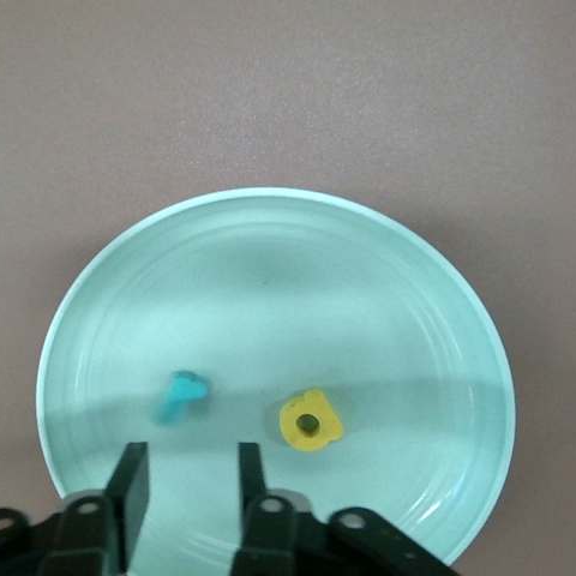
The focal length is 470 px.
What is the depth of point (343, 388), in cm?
20.6
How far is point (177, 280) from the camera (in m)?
0.203
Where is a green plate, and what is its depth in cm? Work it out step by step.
Position in the image: (277, 293)
Edges: (37, 392), (508, 366)
Span in pixels = √((508 − 37)² + (392 − 366)²) = 472 px
Real span ≈ 19.1 cm
Distance = focal length × real span / span in pixels = 470 × 19.1 / 472 = 19.0 cm
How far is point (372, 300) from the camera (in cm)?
19.5
